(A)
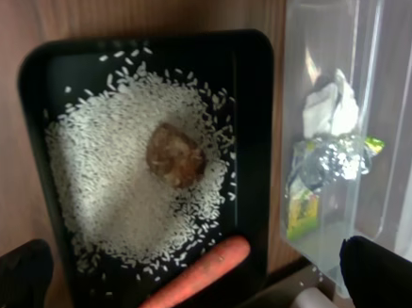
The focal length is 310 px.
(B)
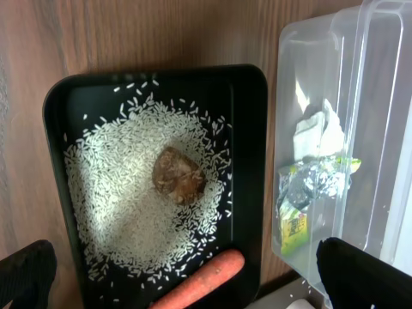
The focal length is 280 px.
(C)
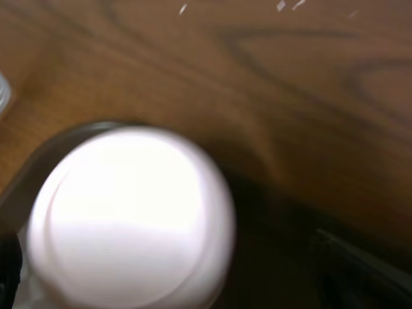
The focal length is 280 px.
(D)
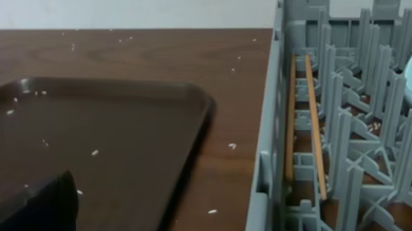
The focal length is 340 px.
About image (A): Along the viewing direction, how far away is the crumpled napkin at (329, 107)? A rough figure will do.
339 mm
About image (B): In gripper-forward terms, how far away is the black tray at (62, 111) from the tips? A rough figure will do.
133 mm
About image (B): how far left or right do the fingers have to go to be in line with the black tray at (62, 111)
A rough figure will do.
left: 95 mm
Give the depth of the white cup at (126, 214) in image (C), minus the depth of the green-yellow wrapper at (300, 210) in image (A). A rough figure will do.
-289 mm
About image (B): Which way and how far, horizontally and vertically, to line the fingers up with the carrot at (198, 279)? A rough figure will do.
right: 13 mm; down: 186 mm
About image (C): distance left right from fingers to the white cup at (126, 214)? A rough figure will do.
left: 11 mm
